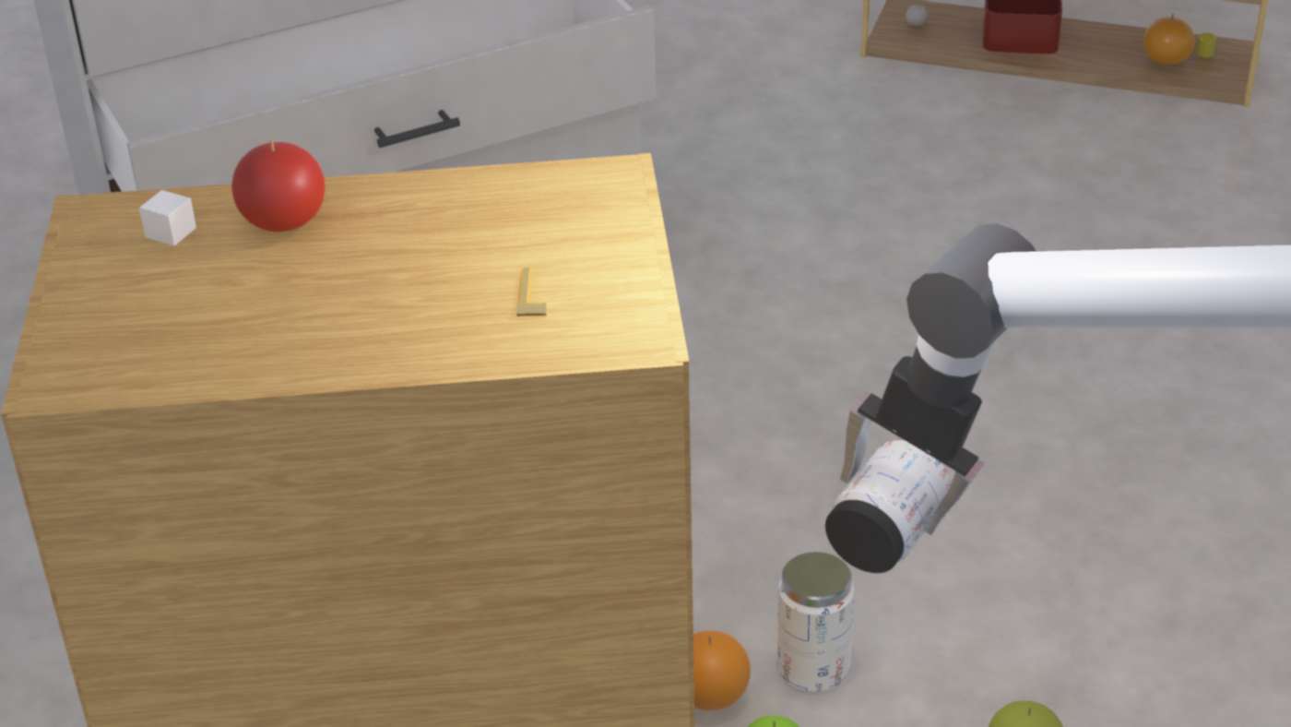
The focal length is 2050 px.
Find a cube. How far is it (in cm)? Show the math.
Location: (168, 218)
Edges: (162, 190), (173, 244)
Size in pixels = √((173 − 162)² + (244 − 190)²) = 55 px
Actual size ≈ 4.7 cm
Depth = focal length × actual size / size in pixels = 2050 × 4.7 / 55 = 175.2 cm
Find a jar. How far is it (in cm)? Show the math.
Location: (886, 506)
Edges: (846, 560), (928, 455)
Size in pixels = √((928 − 846)² + (560 − 455)²) = 133 px
Actual size ≈ 12.0 cm
Depth = focal length × actual size / size in pixels = 2050 × 12.0 / 133 = 185.0 cm
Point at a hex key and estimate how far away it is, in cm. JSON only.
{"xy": [526, 297], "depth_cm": 157.2}
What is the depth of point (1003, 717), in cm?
203.3
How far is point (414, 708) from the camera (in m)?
1.704
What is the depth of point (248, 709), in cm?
168.6
